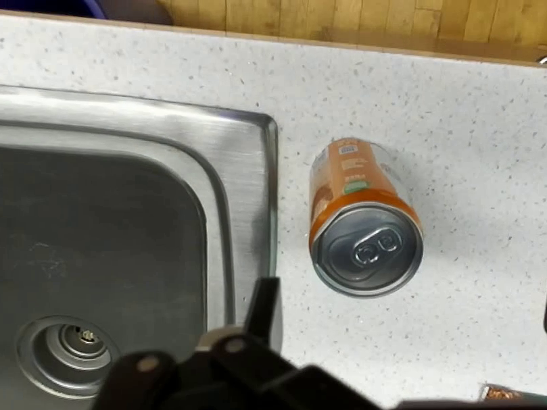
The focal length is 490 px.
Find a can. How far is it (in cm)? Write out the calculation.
Pixel: (366, 242)
Endpoints: (311, 217), (418, 217)
Apparent size = 418 - 311 = 107 px
Actual size ≈ 5.2 cm
Distance = focal length × actual size / apparent size = 490 × 5.2 / 107 = 23.8 cm
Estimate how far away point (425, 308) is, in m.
0.384
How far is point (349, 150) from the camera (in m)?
0.293
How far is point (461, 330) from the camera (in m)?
0.395
